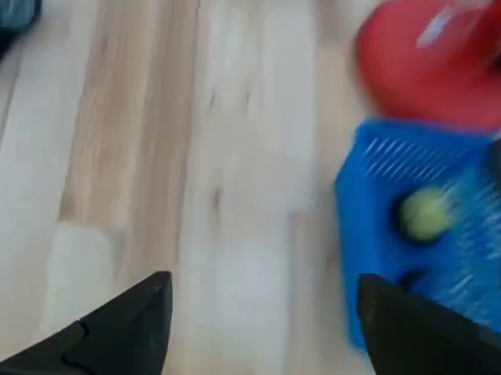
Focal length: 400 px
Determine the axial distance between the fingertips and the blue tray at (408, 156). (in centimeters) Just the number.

18.1

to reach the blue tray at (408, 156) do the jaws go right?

Yes.

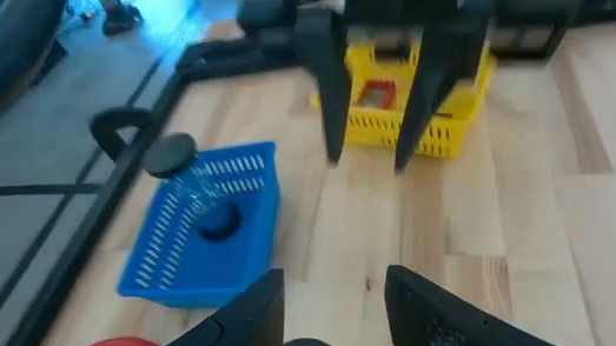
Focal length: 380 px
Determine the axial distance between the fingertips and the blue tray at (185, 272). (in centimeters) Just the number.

22.0

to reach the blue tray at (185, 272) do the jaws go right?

No.

